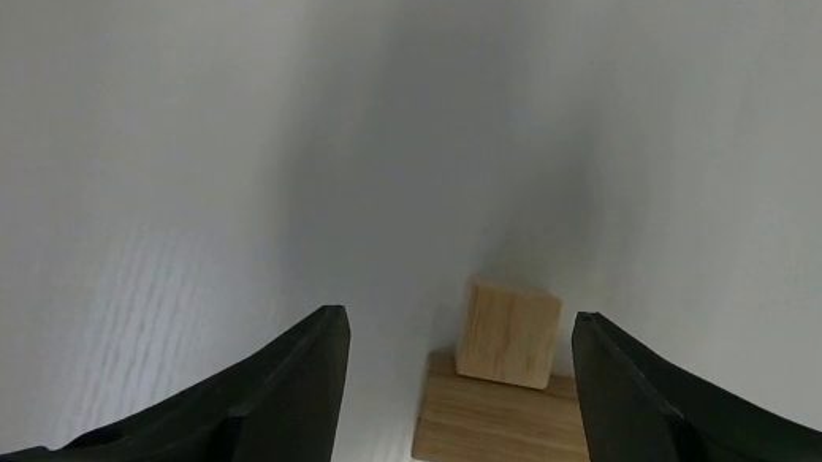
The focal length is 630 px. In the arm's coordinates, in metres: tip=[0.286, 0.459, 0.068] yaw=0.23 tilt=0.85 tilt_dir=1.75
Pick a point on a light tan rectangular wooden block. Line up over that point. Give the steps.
Light tan rectangular wooden block: pixel (488, 426)
Where the gripper would land: (443, 302)
Offset right in the picture ≈ 0.013 m
Offset up in the picture ≈ -0.037 m
Picture right, in the arm's axes = (cos(yaw), sin(yaw)) = (cos(0.23), sin(0.23)) = (0.974, 0.228)
Picture up, in the arm's axes = (-sin(yaw), cos(yaw)) = (-0.228, 0.974)
Move = offset right × picture right + offset up × picture up = 0.013 × (0.974, 0.228) + (-0.037) × (-0.228, 0.974) = (0.021, -0.033) m
Goal = tip + move = (0.286, 0.459) + (0.021, -0.033) = (0.307, 0.426) m
Length of the move = √(0.021² + (-0.033)²) = 0.039 m
Lined up before the move (within 0.02 m)? 0.039 ≥ 0.02, so no
